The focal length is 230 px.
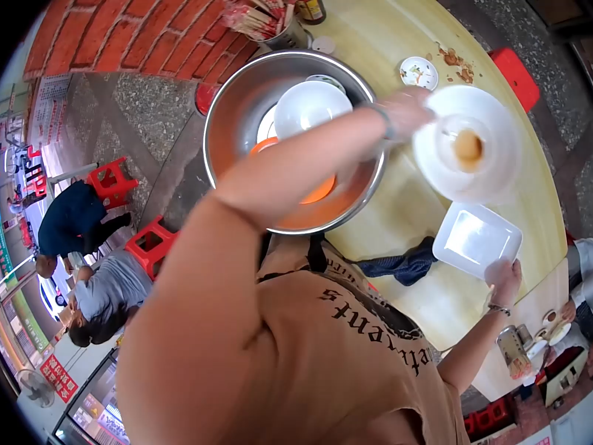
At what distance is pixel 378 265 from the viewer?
59.2 cm

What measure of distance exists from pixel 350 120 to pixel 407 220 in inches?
15.35

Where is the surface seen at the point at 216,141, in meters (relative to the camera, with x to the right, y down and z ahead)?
(-0.212, -0.210, 0.542)

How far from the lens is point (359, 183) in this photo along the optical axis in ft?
1.528

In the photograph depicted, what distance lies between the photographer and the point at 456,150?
26.8 centimetres

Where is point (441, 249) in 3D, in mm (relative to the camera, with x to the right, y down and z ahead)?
(278, 51, 372)

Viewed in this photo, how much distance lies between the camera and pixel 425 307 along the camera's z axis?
2.082 ft

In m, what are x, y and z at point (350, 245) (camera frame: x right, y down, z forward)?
(0.145, 0.061, 0.605)

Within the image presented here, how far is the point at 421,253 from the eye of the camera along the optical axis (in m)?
0.537

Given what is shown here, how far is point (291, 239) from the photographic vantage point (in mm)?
593

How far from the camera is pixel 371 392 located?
0.469ft

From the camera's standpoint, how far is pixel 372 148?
0.238 meters

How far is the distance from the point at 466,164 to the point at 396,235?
31.6 centimetres

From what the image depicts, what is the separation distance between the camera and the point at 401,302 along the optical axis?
2.132 feet
